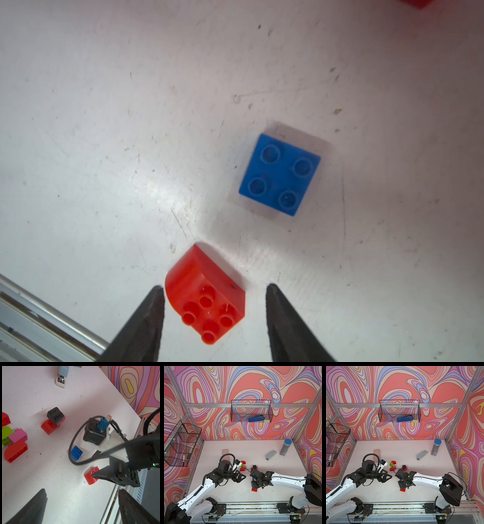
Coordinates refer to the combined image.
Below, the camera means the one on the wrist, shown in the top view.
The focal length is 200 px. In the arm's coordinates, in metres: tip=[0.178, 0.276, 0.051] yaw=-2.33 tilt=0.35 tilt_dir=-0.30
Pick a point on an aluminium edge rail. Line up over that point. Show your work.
Aluminium edge rail: at (14, 298)
Where the gripper would land: (228, 249)
Offset right in the picture ≈ -0.188 m
Offset up in the picture ≈ -0.058 m
Picture right, in the arm's axes = (cos(yaw), sin(yaw)) = (cos(-2.33), sin(-2.33)) = (-0.688, -0.725)
Picture up, in the arm's axes = (-sin(yaw), cos(yaw)) = (0.725, -0.688)
Move = offset right × picture right + offset up × picture up = -0.188 × (-0.688, -0.725) + (-0.058) × (0.725, -0.688) = (0.087, 0.176) m
New position = tip + move = (0.178, 0.276) + (0.087, 0.176) = (0.265, 0.452) m
Distance to move = √(0.087² + 0.176²) = 0.196 m
Lined up already (within 0.02 m)? 0.196 ≥ 0.02, so no
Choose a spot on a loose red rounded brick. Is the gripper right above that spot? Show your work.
Loose red rounded brick: at (206, 310)
Where the gripper would land: (228, 249)
Offset right in the picture ≈ -0.011 m
Offset up in the picture ≈ -0.029 m
Picture right, in the arm's axes = (cos(yaw), sin(yaw)) = (cos(-2.33), sin(-2.33)) = (-0.688, -0.725)
Picture up, in the arm's axes = (-sin(yaw), cos(yaw)) = (0.725, -0.688)
Move = offset right × picture right + offset up × picture up = -0.011 × (-0.688, -0.725) + (-0.029) × (0.725, -0.688) = (-0.013, 0.028) m
New position = tip + move = (0.178, 0.276) + (-0.013, 0.028) = (0.165, 0.304) m
Distance to move = √((-0.013)² + 0.028²) = 0.031 m
Lined up (within 0.02 m)? 0.031 ≥ 0.02, so no
